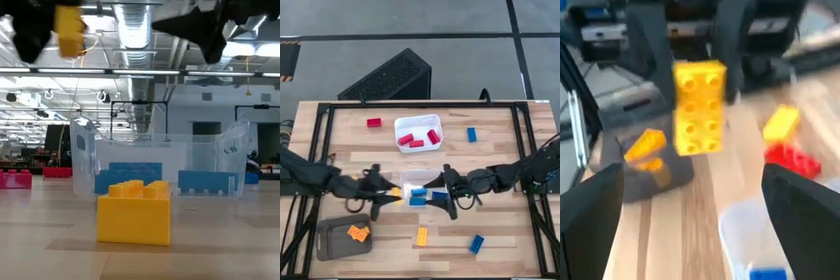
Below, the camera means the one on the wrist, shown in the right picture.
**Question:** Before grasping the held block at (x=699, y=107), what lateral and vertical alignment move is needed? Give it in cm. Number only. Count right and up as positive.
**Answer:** 1.1, 0.5

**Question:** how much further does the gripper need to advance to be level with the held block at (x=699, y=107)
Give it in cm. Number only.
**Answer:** 7.8

